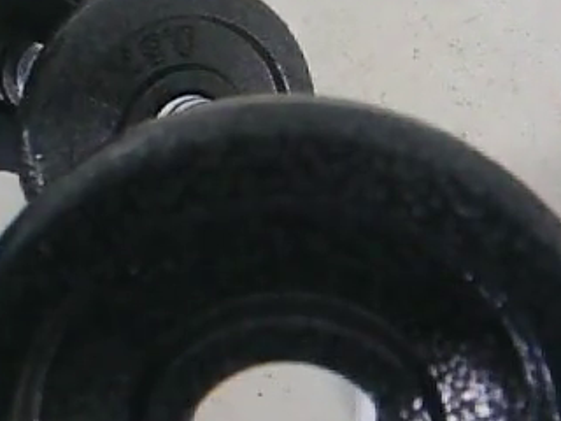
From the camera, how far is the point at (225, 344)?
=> About 10.0 cm.
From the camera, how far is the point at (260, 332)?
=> About 9.9 cm.
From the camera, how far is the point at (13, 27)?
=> About 28.1 cm.
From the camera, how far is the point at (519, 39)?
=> About 34.4 cm.
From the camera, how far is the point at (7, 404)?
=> About 10.1 cm.
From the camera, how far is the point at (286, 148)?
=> About 9.4 cm.
